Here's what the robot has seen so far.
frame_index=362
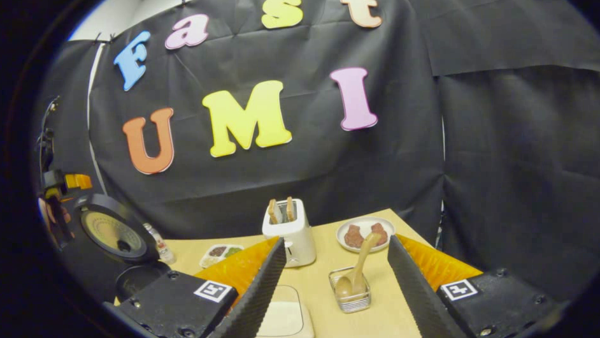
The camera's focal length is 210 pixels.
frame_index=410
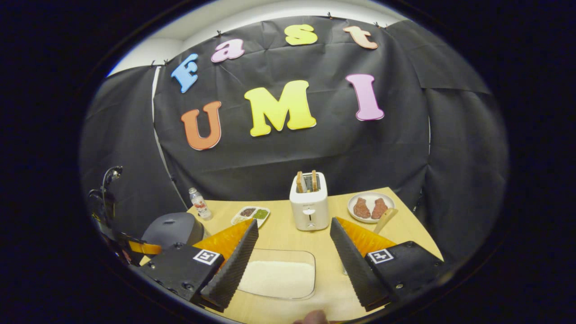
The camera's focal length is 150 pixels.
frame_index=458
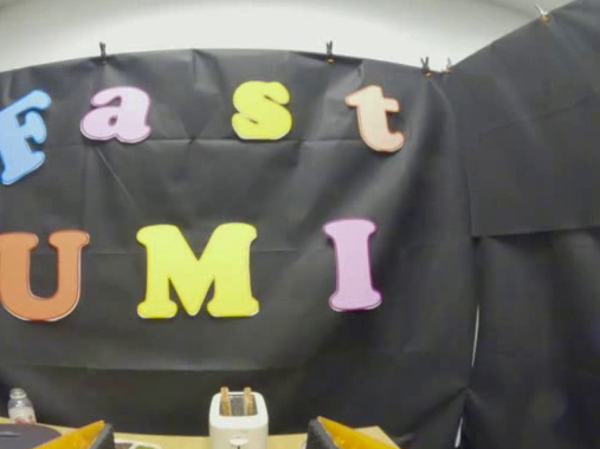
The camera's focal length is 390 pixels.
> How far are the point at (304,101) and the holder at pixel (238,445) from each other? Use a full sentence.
Measured in 3D, the distance from the point at (304,101) to the holder at pixel (238,445) is 1227 millimetres.
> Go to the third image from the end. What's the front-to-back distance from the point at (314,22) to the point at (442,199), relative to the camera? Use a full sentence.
From the viewpoint, the point at (442,199) is farther than the point at (314,22) by approximately 167 millimetres.
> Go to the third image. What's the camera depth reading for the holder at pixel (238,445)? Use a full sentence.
Seen from the camera, the holder at pixel (238,445) lies at a depth of 634 millimetres.
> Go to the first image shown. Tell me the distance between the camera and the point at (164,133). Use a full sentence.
The point at (164,133) has a depth from the camera of 768 millimetres.
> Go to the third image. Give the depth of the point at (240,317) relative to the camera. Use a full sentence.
The range from the camera to the point at (240,317) is 1062 millimetres.
